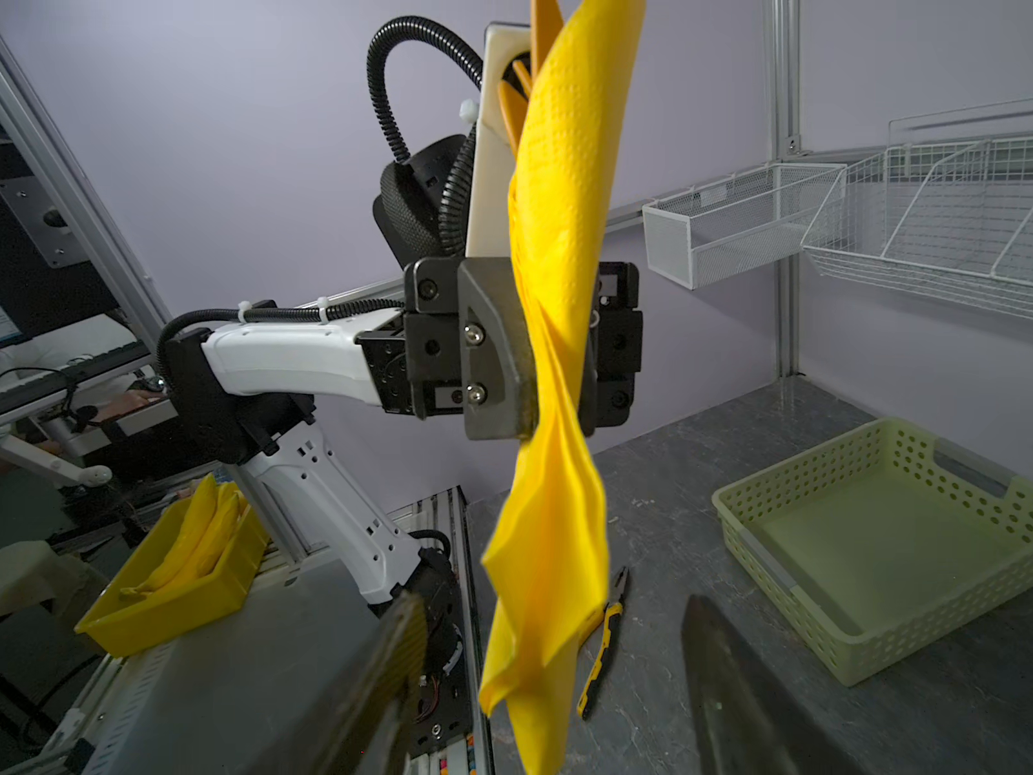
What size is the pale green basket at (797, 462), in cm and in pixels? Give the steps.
Physical size ≈ 29.3 cm
Edges: (768, 598), (999, 470)
Size in the image = √((999 - 768)² + (598 - 470)²) = 264 px
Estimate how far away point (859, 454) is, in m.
0.61
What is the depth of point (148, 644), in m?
0.68
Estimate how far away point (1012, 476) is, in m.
0.47
